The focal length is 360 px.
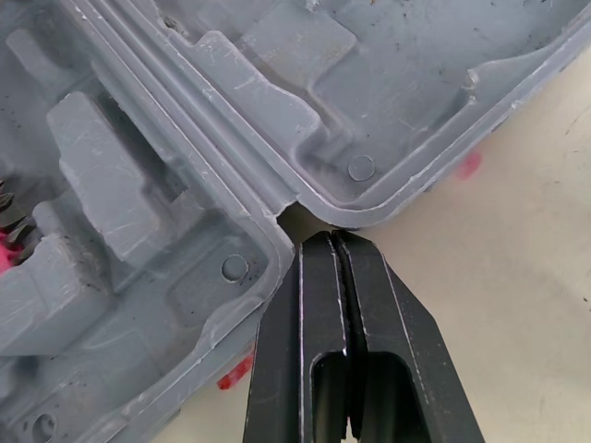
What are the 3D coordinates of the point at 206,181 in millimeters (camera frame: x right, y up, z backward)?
(-25, 12, -98)

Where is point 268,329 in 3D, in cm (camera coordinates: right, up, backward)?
(-0.5, -1.8, -6.1)

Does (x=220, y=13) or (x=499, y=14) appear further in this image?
(x=220, y=13)

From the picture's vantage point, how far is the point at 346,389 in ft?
0.195

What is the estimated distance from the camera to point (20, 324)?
10.7 cm

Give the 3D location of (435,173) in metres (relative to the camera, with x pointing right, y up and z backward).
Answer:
(0.031, 0.012, -0.081)

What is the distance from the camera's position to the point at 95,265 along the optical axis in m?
0.119

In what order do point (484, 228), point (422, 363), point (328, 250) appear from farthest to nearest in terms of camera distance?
point (484, 228) → point (328, 250) → point (422, 363)

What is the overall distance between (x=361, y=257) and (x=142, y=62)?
0.092m

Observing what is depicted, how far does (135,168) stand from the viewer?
112mm

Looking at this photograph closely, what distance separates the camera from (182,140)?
101 mm

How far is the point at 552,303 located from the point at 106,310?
135mm

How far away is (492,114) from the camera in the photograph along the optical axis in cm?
7.9

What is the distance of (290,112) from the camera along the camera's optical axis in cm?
9.9

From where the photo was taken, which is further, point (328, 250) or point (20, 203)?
point (20, 203)

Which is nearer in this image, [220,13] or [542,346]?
[542,346]

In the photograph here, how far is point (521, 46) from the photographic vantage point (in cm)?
9.7

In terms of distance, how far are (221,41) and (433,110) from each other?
0.069 m

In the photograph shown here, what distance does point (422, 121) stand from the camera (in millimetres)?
104

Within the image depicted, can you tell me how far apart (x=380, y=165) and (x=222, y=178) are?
44 millimetres

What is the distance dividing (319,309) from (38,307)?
9.4 cm

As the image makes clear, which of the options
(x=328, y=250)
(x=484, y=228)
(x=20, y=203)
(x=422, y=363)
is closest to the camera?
(x=422, y=363)

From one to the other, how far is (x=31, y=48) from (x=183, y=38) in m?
0.074
